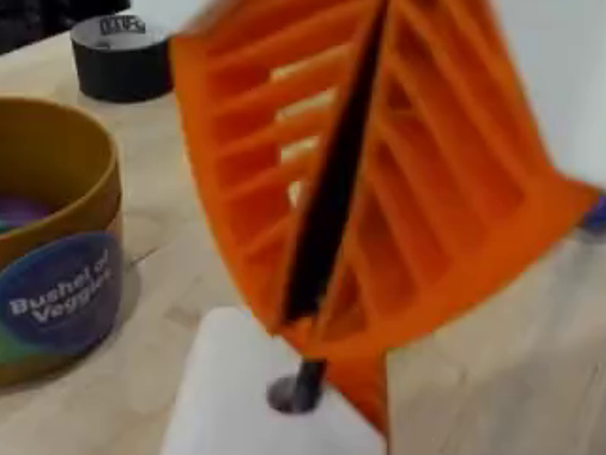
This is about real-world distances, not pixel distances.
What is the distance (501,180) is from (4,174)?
372mm

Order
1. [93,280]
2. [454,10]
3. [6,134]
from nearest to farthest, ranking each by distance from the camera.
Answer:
[454,10] < [93,280] < [6,134]

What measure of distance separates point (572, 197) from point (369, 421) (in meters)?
0.07

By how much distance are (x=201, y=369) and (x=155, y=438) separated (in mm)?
226

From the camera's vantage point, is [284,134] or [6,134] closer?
[284,134]

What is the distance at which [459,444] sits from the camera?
12.99 inches

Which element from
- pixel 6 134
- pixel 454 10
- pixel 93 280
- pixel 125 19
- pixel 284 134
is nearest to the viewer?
pixel 454 10

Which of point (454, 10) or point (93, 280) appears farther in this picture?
point (93, 280)

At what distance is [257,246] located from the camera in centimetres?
14.2

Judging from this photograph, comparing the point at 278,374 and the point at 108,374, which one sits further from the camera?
the point at 108,374

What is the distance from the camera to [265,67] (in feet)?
0.43

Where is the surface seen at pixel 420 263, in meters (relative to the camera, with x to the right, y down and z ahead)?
(0.021, 0.006, 0.121)

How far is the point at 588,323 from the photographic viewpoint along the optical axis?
0.40 metres

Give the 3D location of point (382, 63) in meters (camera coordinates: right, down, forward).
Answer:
(0.013, -0.028, 0.115)

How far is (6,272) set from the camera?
30.7 centimetres

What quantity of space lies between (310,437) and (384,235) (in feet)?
0.13

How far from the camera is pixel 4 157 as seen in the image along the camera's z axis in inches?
16.36

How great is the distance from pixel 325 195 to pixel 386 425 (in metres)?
0.06

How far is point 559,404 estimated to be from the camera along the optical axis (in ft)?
1.14

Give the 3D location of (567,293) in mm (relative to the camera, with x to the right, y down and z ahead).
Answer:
(167, 42, 418)

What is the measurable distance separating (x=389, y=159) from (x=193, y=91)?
4.3cm

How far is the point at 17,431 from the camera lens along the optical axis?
0.34 meters

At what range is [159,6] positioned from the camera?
0.13m
